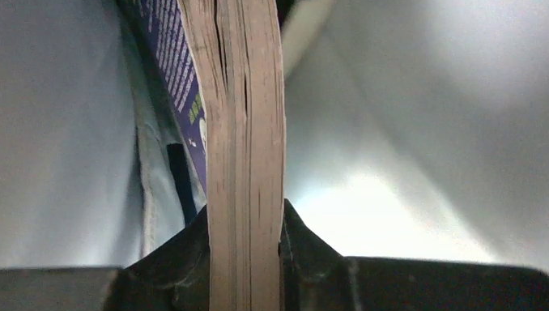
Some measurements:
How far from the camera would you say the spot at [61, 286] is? I'd estimate 31 mm.
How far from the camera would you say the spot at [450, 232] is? I'd estimate 147 mm.
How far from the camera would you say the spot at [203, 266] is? I'd estimate 75 mm.
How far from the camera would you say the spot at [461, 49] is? I'd estimate 122 mm.
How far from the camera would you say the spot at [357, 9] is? I'd estimate 155 mm.
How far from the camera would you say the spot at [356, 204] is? I'd estimate 195 mm.
